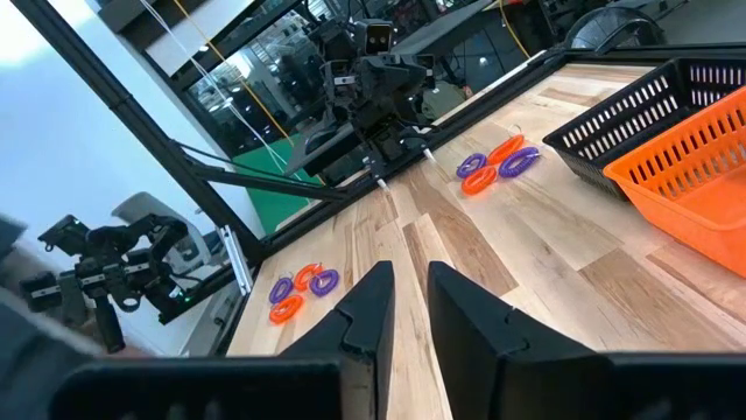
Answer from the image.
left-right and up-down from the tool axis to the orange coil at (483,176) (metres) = right by 0.13 / down by 0.08
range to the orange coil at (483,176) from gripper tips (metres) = 0.44
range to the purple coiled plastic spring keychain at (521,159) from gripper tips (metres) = 0.45
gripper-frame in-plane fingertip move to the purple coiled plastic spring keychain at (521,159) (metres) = right by 0.18 / down by 0.06
